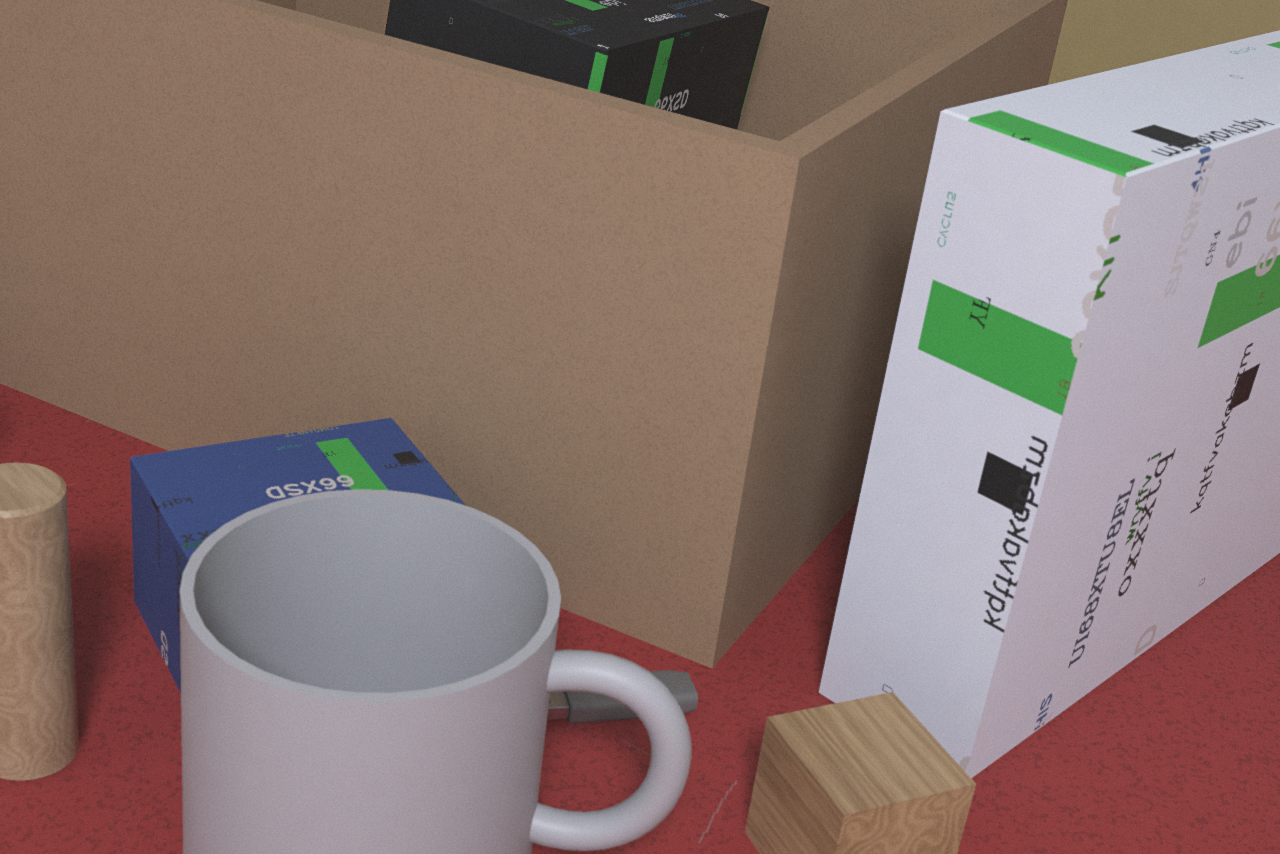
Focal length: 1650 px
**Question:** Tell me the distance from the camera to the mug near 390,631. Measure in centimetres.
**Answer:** 45.1 cm

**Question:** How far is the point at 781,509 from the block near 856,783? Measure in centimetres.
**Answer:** 13.6 cm

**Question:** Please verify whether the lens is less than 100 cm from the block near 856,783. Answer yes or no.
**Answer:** yes

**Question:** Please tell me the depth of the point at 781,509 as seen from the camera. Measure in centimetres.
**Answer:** 54.0 cm

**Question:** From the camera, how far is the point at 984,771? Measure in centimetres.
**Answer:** 49.6 cm

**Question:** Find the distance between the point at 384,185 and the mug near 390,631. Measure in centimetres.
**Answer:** 14.6 cm

